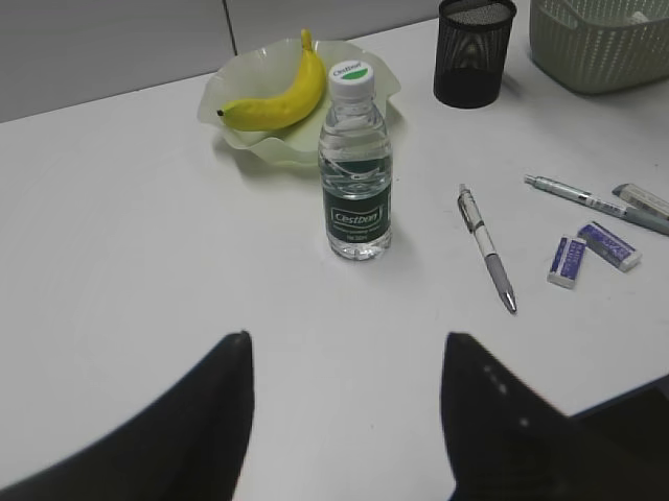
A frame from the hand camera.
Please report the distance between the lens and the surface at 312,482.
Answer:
Approximately 335 millimetres
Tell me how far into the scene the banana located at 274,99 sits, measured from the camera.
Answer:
Approximately 559 millimetres
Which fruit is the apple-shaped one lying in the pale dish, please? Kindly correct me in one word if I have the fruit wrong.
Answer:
Banana
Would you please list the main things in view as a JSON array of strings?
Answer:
["banana", "plate-like dish", "water bottle", "mesh pen holder", "basket", "pens", "small blue and white objects", "table", "gripper fingers"]
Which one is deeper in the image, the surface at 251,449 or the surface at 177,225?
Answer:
The surface at 177,225
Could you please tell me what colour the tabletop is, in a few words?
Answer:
It is white.
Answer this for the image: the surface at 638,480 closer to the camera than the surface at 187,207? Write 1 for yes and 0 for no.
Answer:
1
